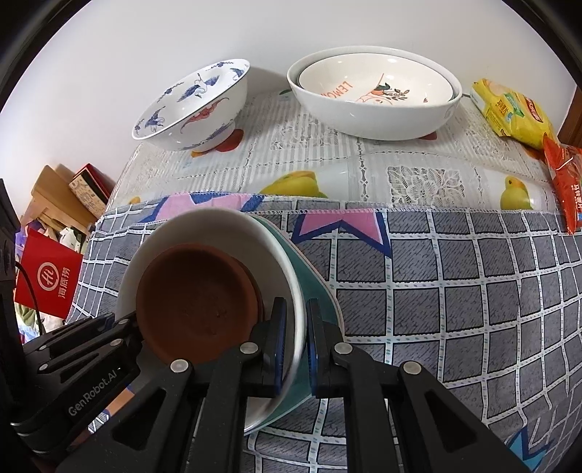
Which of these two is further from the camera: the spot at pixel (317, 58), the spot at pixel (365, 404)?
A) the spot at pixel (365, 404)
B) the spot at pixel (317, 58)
B)
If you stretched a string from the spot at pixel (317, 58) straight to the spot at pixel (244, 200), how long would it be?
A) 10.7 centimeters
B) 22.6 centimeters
B)
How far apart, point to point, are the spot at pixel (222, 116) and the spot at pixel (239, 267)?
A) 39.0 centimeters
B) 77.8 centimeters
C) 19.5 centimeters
C)
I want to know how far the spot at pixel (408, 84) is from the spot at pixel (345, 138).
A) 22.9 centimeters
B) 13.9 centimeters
B)
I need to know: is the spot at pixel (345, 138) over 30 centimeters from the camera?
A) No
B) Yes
A)
